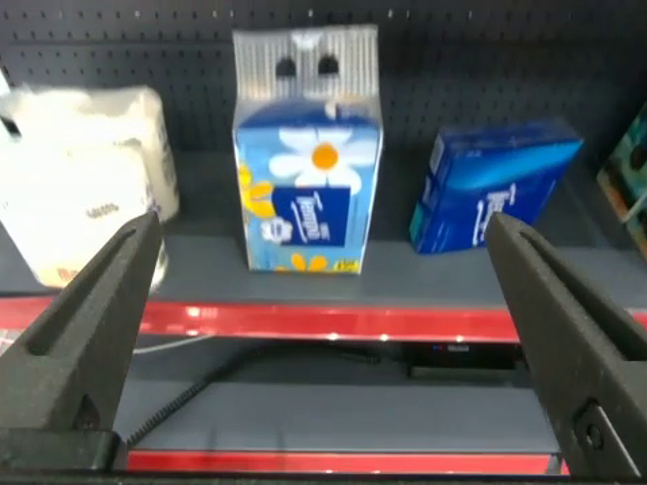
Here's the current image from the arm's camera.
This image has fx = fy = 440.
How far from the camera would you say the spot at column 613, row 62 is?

It's roughly 61.6 cm from the lens.

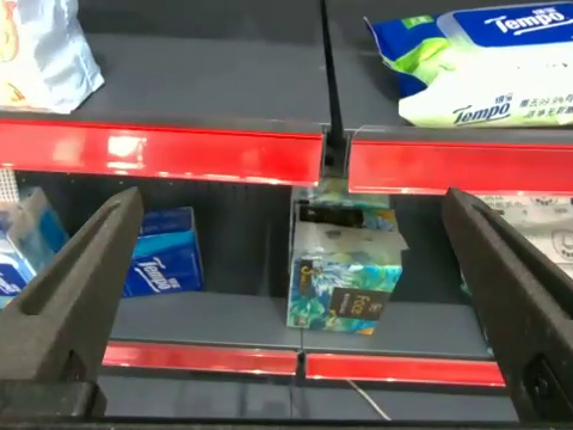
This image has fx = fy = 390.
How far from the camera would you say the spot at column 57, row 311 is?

It's roughly 7.8 cm from the lens.

